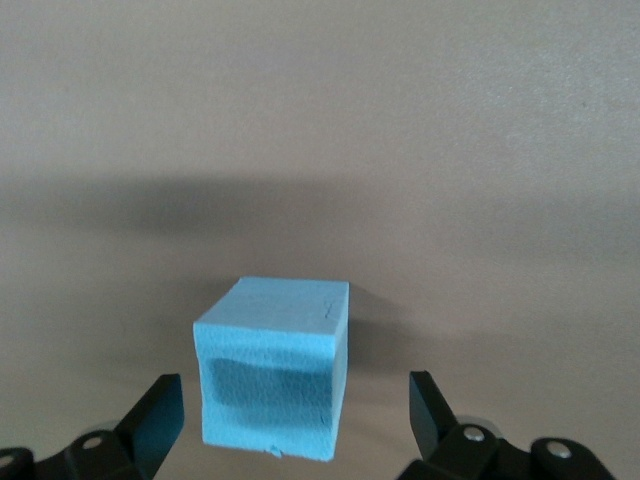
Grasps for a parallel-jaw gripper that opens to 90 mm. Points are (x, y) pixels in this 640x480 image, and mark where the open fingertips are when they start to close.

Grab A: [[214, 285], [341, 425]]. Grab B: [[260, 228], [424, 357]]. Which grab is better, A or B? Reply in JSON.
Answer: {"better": "A", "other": "slips"}

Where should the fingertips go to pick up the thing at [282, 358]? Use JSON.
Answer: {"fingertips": [[208, 289], [354, 417]]}

